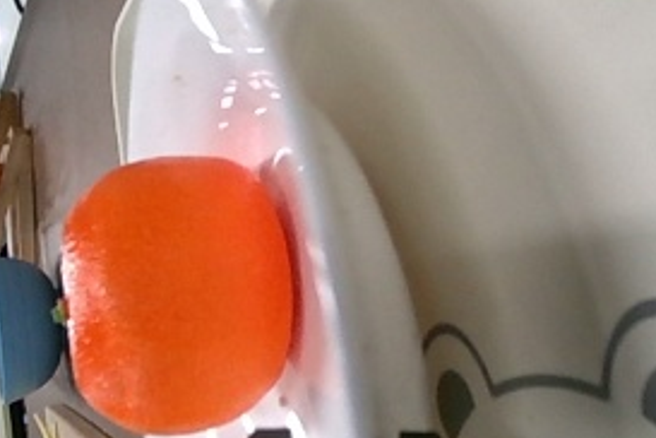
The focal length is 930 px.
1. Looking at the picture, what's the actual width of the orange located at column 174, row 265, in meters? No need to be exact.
0.05 meters.
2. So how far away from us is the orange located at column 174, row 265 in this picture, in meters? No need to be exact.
0.20 meters.
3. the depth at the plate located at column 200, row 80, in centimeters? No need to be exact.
25 centimeters.
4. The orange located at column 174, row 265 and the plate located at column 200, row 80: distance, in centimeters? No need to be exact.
6 centimeters.
